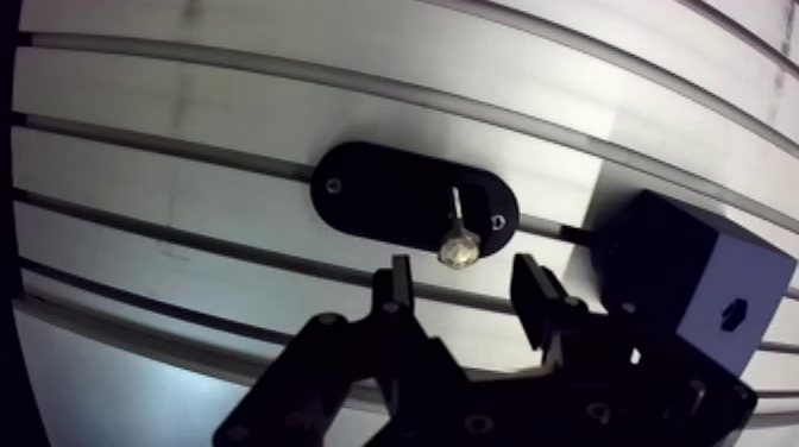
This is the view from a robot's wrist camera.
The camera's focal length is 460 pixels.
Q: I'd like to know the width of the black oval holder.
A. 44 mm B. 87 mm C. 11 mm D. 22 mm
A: A
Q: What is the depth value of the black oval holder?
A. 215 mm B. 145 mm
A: A
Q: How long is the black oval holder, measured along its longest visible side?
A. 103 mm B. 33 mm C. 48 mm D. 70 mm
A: A
